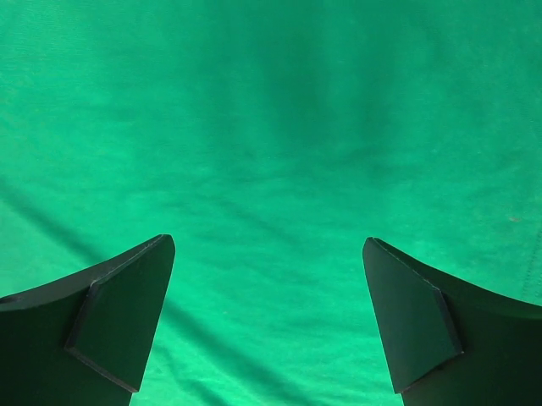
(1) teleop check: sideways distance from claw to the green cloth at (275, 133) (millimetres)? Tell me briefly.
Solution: Estimate: 4 millimetres right.
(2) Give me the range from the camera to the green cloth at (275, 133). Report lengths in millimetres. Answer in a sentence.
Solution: It's 179 millimetres away.
